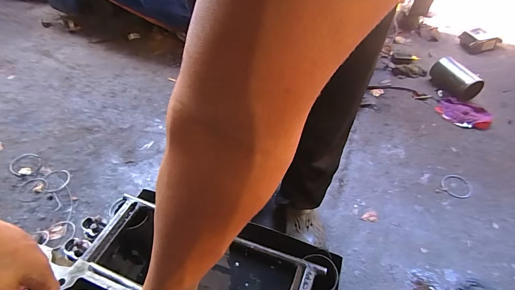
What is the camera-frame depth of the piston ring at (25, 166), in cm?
112.1
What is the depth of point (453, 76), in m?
1.328
